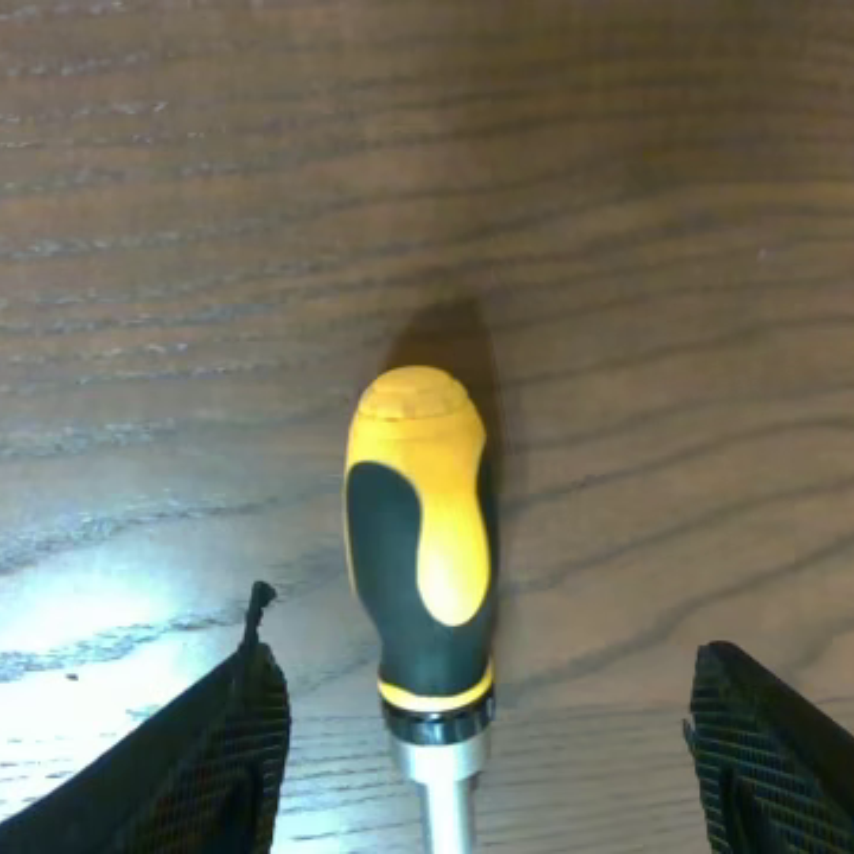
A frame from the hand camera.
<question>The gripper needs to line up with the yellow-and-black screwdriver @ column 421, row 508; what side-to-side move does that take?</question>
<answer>It comes to 1 cm left.</answer>
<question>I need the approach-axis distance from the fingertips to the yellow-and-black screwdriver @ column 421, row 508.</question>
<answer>The yellow-and-black screwdriver @ column 421, row 508: 5 cm.</answer>
